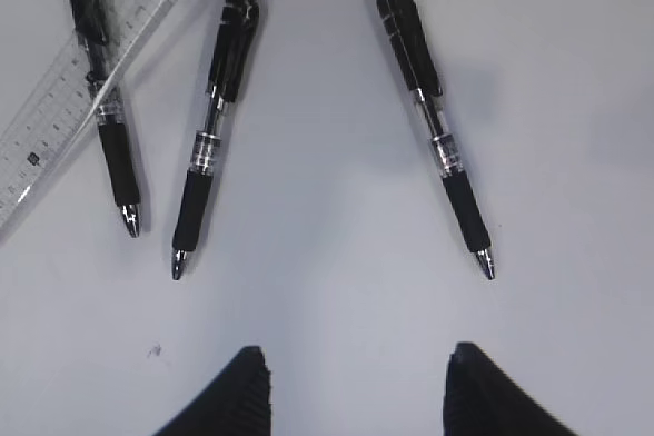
The ruler: still ahead of the fingertips after they advance 12 centimeters in the direction they face? (Y/N)
Y
does the gripper need to shift right to line up with the ruler
(Y/N)
N
